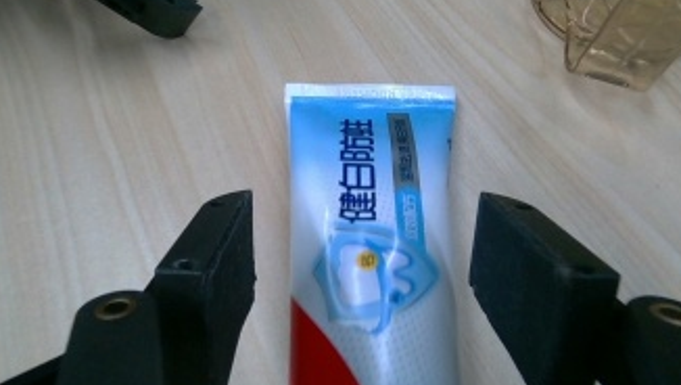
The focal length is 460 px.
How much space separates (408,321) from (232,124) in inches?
3.89

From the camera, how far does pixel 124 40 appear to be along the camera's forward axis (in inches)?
7.46

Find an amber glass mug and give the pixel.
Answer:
(644, 3)

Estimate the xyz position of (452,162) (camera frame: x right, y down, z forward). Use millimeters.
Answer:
(38, -10, 157)

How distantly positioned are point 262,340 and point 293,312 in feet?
0.091

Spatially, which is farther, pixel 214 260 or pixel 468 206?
pixel 468 206

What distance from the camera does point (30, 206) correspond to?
15.9cm

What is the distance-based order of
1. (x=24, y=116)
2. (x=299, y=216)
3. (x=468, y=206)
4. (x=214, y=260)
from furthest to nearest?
1. (x=24, y=116)
2. (x=468, y=206)
3. (x=299, y=216)
4. (x=214, y=260)

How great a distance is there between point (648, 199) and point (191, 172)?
0.152 m

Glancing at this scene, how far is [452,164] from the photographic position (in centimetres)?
15.6

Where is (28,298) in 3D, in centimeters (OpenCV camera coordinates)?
(-10.4, 3.5, 14.5)

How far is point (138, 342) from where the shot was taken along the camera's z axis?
0.186 feet

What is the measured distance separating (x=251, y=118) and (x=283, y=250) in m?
0.054

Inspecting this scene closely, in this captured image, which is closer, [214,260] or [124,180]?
[214,260]

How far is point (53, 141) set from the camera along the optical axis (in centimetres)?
17.0

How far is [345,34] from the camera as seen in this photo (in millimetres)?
183

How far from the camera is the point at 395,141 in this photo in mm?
142

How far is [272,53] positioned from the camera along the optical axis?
0.597 feet
